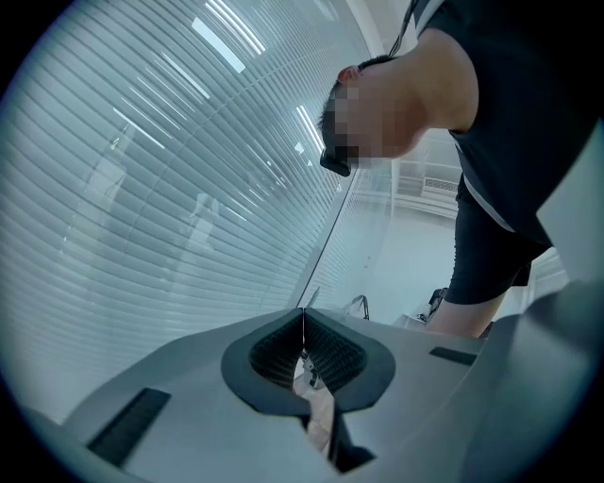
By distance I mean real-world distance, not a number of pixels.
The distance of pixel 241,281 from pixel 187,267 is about 13 centimeters.
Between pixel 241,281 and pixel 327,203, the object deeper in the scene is pixel 327,203.
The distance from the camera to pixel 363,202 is 88 centimeters.
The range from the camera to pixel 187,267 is 22 centimeters.
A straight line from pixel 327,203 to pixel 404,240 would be 258 centimeters long.
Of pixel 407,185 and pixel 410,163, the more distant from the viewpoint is pixel 407,185.
